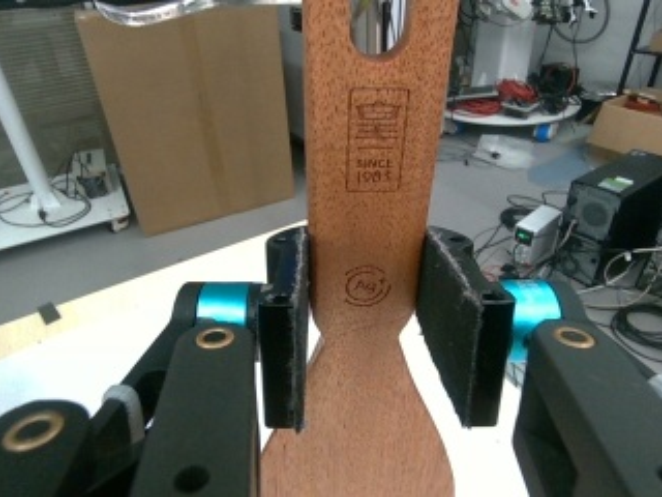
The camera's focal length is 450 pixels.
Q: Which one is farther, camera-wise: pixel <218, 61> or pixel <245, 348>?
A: pixel <218, 61>
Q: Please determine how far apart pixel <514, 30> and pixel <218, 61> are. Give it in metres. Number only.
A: 1.72
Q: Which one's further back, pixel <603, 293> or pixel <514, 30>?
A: pixel <514, 30>
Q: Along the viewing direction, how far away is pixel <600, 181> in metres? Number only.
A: 1.44
